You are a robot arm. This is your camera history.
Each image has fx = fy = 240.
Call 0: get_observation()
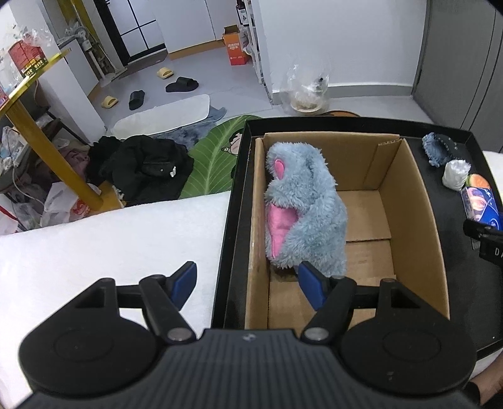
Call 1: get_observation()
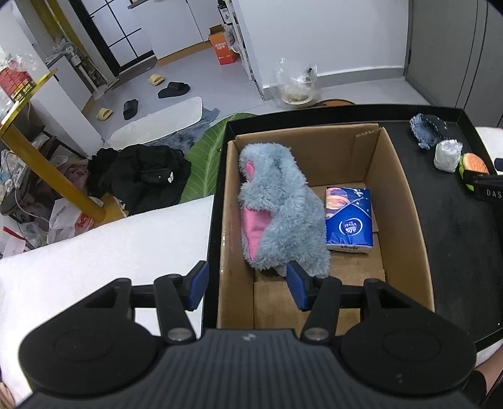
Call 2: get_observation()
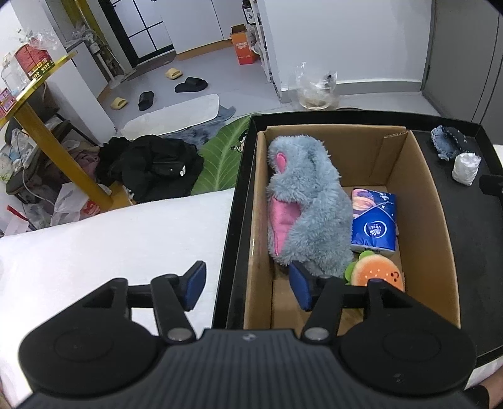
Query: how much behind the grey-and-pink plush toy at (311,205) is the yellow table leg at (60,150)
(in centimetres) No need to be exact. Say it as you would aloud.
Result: forty-nine centimetres
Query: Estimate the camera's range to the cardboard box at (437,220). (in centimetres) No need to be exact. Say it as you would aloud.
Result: fourteen centimetres
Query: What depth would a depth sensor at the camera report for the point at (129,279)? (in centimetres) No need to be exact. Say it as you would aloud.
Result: twenty-eight centimetres
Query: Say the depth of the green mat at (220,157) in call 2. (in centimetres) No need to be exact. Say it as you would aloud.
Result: one hundred one centimetres
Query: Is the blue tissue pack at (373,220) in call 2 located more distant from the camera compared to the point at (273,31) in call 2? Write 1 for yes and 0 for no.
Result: 0
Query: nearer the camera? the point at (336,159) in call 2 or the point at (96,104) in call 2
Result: the point at (336,159) in call 2
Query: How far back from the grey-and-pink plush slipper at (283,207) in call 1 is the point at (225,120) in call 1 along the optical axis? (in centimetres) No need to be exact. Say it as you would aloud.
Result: ninety-five centimetres
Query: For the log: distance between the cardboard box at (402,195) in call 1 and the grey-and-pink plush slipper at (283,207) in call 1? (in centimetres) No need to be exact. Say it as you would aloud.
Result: ten centimetres
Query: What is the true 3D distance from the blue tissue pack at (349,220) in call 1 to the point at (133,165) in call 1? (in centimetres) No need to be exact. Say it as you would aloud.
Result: eighty-seven centimetres
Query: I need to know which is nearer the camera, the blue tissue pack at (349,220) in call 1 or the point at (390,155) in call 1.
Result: the point at (390,155) in call 1
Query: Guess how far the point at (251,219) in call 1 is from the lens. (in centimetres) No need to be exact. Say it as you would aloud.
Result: twenty centimetres
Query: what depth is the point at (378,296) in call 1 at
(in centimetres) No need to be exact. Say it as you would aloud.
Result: eight centimetres
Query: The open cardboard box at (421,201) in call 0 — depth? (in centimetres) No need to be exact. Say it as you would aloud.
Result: sixteen centimetres
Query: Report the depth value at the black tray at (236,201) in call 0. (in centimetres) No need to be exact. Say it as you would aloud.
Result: twenty-eight centimetres
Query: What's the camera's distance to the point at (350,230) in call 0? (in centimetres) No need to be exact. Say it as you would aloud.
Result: twenty-five centimetres
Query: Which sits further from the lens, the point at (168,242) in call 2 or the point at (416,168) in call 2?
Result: the point at (168,242) in call 2
